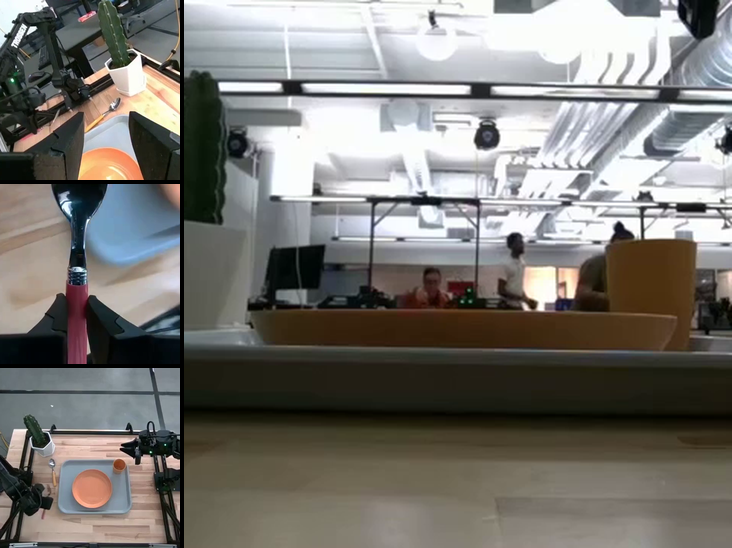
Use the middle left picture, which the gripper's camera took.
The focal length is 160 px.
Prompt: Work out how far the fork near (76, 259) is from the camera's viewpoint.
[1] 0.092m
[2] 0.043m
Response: [1]

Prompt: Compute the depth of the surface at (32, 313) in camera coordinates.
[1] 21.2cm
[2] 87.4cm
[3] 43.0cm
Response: [1]

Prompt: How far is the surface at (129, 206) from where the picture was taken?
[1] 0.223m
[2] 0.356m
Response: [1]

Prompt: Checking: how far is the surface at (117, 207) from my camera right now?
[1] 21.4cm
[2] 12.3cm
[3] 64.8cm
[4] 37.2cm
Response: [1]

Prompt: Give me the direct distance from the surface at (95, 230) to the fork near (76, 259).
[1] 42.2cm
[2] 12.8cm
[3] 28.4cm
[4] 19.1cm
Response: [2]

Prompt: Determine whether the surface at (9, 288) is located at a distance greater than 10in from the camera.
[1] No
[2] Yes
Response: [1]

